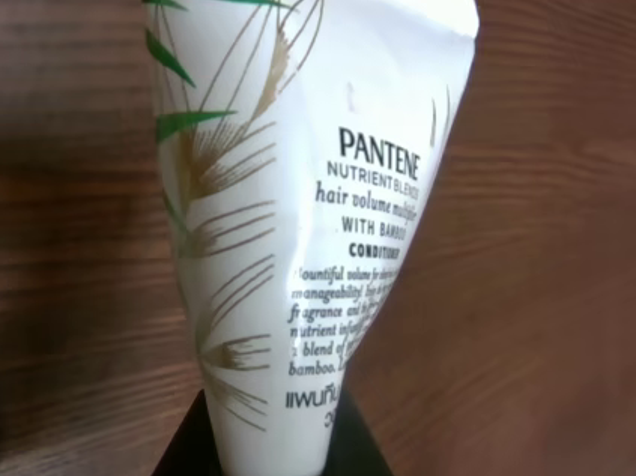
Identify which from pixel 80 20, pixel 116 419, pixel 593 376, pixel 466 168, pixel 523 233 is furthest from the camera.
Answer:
pixel 593 376

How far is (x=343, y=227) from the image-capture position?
64mm

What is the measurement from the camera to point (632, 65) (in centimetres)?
52.6

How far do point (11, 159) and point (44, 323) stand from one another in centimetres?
6.0

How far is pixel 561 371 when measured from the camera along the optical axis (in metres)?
0.479

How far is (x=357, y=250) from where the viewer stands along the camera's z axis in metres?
0.065

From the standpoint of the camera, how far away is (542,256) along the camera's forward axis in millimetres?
430

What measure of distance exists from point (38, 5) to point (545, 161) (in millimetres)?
383

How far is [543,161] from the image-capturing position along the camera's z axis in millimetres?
418

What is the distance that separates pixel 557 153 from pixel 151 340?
37.4 cm

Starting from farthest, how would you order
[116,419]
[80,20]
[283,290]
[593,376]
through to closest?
1. [593,376]
2. [116,419]
3. [80,20]
4. [283,290]

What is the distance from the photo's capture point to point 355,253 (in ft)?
0.214

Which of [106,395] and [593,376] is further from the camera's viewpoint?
[593,376]

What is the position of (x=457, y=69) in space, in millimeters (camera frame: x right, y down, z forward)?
(23, -28, 84)

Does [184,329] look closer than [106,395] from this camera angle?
No

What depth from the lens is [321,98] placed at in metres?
0.063

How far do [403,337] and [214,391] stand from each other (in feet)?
0.870

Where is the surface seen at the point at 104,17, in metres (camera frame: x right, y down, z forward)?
(-0.080, -0.083, 0.176)

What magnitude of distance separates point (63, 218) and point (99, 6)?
0.081m

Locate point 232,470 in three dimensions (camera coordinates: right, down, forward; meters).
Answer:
(-0.011, 0.030, 0.062)

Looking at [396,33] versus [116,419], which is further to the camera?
[116,419]

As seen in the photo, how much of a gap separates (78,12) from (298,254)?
6.38 inches

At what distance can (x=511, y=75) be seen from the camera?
374mm
